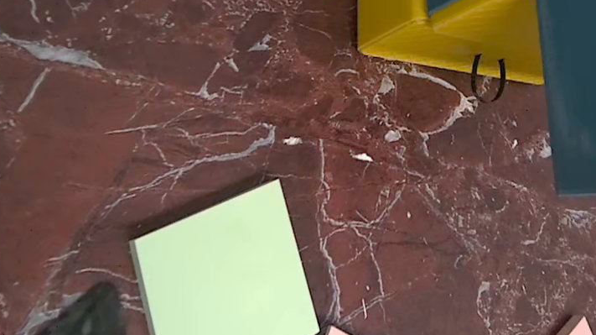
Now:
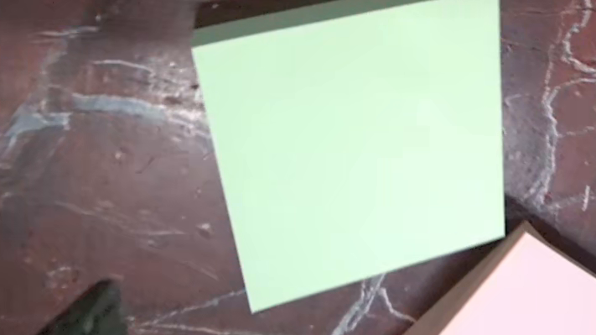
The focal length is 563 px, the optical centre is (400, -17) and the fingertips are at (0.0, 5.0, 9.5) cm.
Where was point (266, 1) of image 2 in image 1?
[166, 216]
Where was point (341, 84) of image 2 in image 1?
[211, 250]
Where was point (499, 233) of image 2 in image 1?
[318, 331]
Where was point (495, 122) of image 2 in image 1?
[298, 266]
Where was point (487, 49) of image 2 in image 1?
[283, 220]
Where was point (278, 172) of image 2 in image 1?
[184, 312]
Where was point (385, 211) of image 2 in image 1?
[246, 329]
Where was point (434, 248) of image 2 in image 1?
out of view
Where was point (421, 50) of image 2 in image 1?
[249, 224]
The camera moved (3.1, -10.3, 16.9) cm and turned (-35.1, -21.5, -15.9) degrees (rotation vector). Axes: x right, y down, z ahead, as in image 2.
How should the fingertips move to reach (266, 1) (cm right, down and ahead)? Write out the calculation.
Same point in image 1: (166, 216)
Lens distortion: small, but non-square pixels can throw off triangulation
Estimated depth ≈ 14.2 cm
Right of the camera = (x − centre x) × depth ÷ focal length = (266 − 400) × 14.2 ÷ 563 = -3.4 cm
Down from the camera = (y − centre y) × depth ÷ focal length = (1 − (-17)) × 14.2 ÷ 563 = 0.5 cm
From the fingertips = (right, down, depth) − fingertips = (-3.4, 0.5, 14.2) − (0.0, 5.0, 9.5) = (-3.4, -4.5, 4.7) cm
Is that point where the fingertips would close? no
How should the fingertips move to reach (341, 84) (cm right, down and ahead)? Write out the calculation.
Same point in image 1: (211, 250)
Lens distortion: small, but non-square pixels can throw off triangulation
Estimated depth ≈ 14.5 cm
Right of the camera ≈ -1.5 cm
Down from the camera ≈ 2.4 cm
From the fingertips = (right, down, depth) − fingertips = (-1.5, 2.4, 14.5) − (0.0, 5.0, 9.5) = (-1.5, -2.6, 5.0) cm
Is that point where the fingertips would close? no
